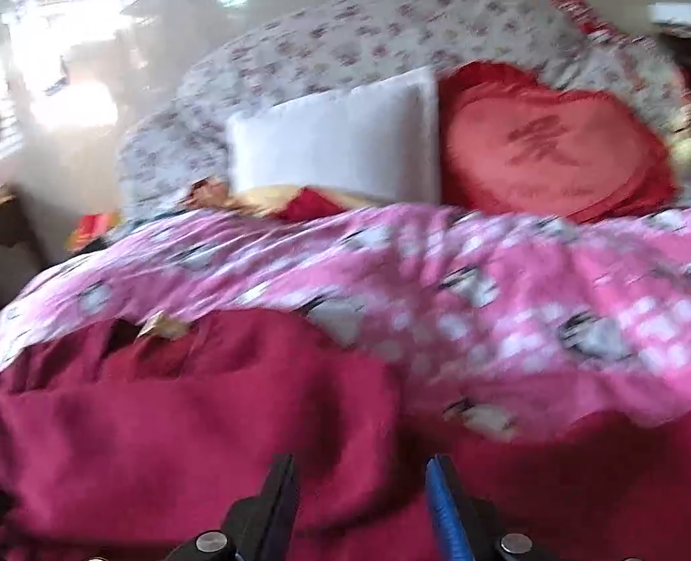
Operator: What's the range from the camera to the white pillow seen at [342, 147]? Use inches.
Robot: 26.2 in.
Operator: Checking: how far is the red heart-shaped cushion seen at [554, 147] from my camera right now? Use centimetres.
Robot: 56.7 cm.
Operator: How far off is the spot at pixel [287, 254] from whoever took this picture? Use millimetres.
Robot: 418 mm.
